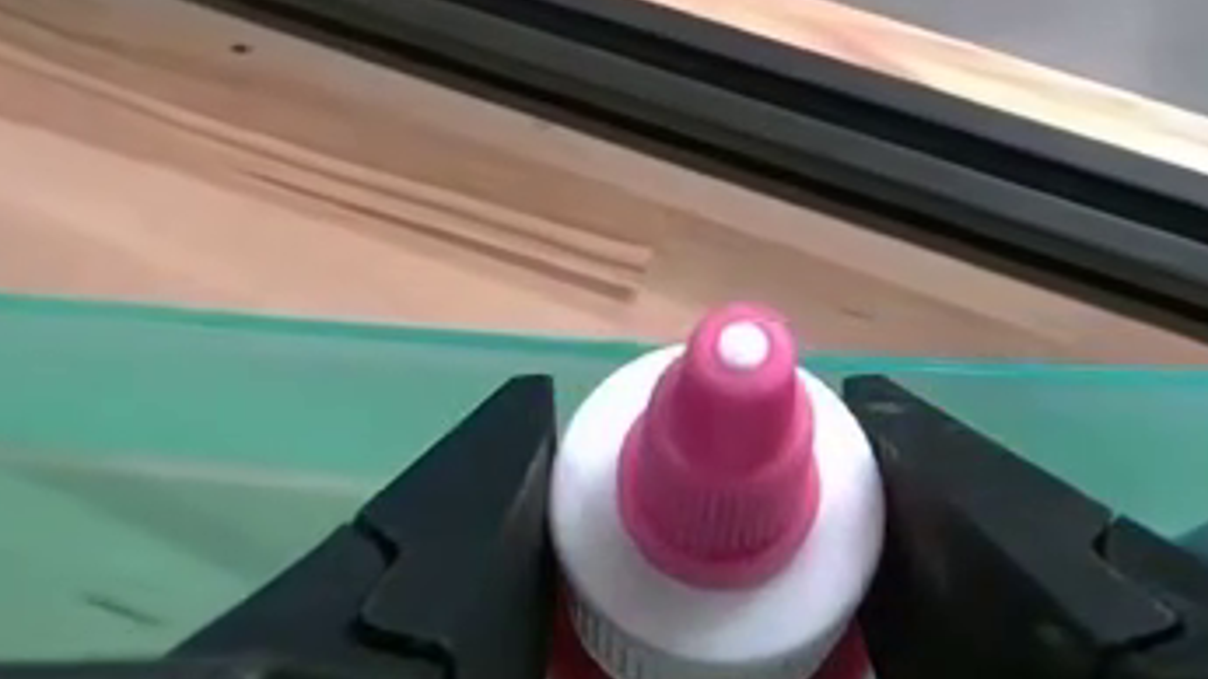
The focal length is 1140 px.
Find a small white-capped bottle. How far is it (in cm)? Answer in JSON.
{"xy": [716, 498], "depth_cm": 7.9}
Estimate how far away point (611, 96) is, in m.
0.205
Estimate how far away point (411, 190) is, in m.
0.211
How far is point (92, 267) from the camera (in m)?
0.208
